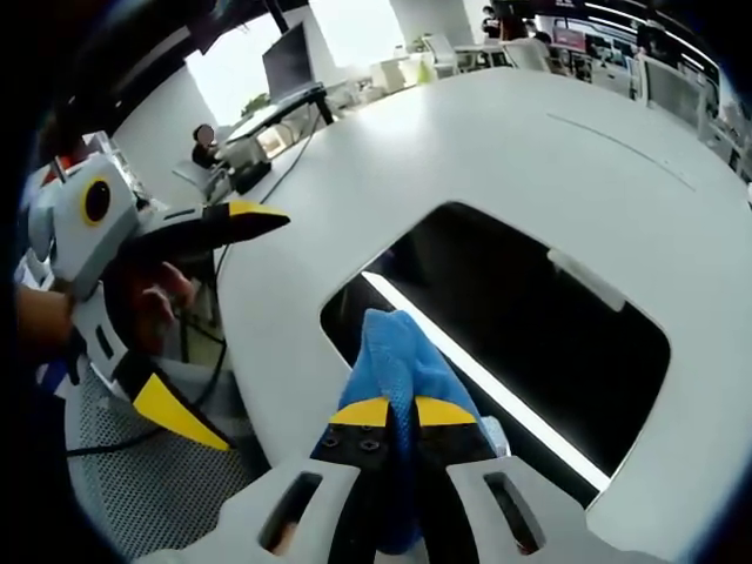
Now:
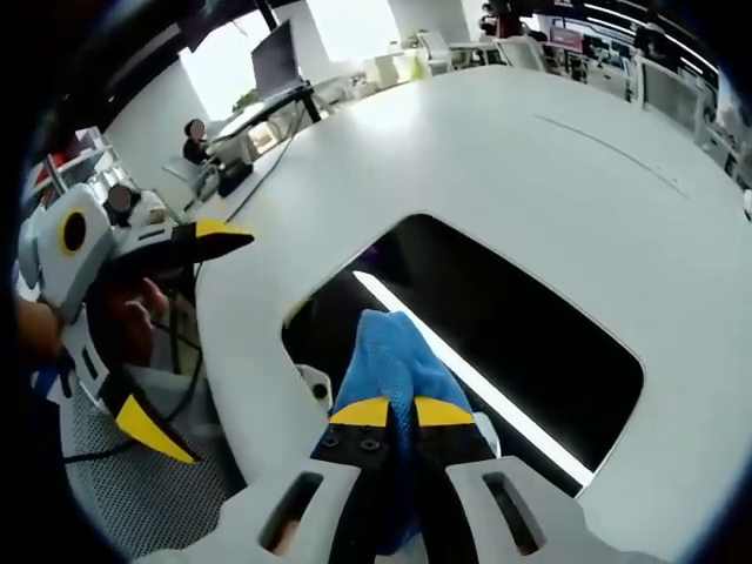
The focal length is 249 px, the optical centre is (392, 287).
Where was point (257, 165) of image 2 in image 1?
[276, 163]
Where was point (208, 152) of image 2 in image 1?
[217, 157]
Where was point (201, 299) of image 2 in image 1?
[224, 290]
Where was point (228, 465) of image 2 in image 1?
[254, 456]
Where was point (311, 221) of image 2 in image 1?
[339, 214]
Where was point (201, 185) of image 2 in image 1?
[211, 189]
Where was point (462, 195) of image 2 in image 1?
[485, 188]
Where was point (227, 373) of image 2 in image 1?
[254, 363]
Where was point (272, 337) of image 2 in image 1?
[304, 325]
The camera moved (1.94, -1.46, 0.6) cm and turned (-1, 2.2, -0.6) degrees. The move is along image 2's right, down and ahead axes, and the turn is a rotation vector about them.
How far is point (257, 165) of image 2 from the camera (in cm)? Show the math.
Match in image 1: (276, 163)
Lens distortion: too large to triangulate
Estimated depth ≈ 45.5 cm
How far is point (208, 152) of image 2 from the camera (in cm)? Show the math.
Match in image 1: (217, 157)
Lens distortion: too large to triangulate
Estimated depth ≈ 190.6 cm
